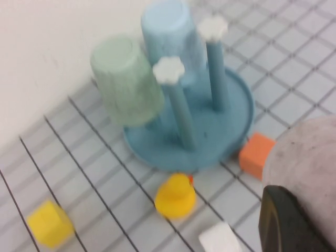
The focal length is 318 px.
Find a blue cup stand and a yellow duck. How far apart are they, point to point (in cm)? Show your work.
Blue cup stand: at (236, 123), depth ≈ 44.2 cm
Yellow duck: at (176, 197), depth ≈ 37.6 cm
Gap across the image ≈ 12.2 cm
Depth gap = 44.2 - 37.6 = 6.6 cm
Distance = √(gap across the image² + depth gap²) = √(12.2² + 6.6²) = 13.9 cm
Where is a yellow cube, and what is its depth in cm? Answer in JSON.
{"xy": [50, 223], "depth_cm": 38.3}
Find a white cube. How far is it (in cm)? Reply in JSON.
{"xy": [220, 239], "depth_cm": 33.1}
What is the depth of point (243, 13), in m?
0.572
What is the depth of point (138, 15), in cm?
55.6
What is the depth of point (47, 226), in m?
0.382
